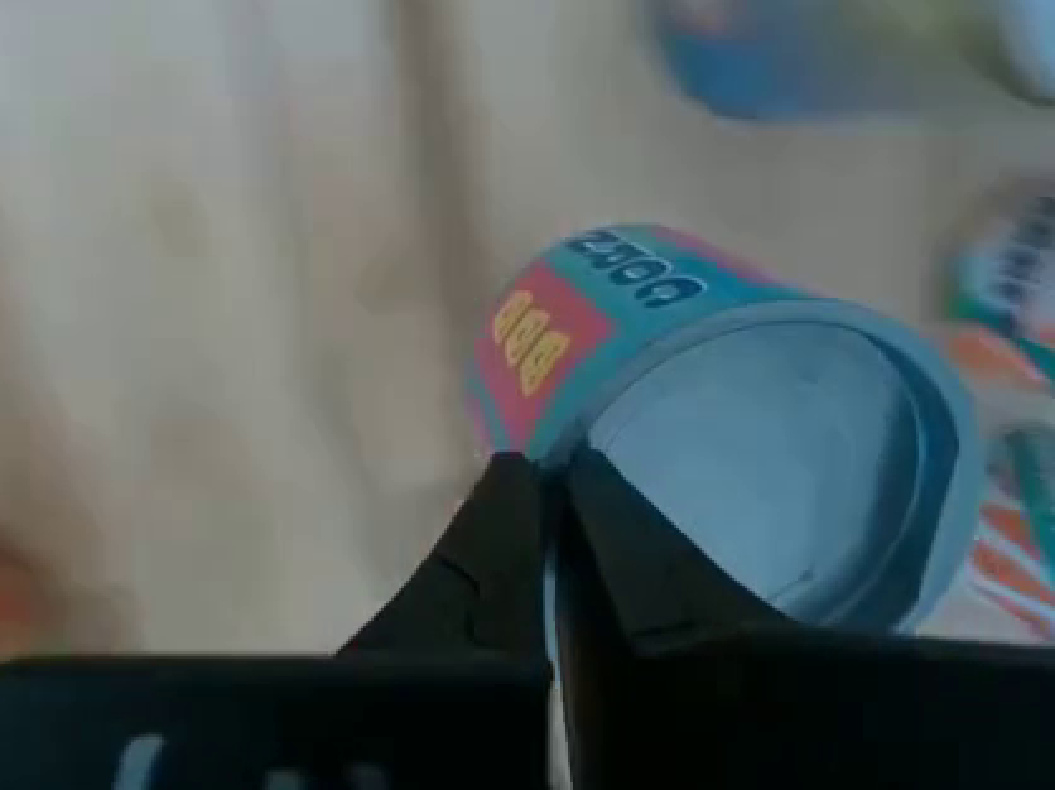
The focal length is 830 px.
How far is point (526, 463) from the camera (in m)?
0.10
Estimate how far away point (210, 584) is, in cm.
24.9
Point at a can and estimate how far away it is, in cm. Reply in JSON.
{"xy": [773, 410], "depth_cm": 11.9}
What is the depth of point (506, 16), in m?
0.19
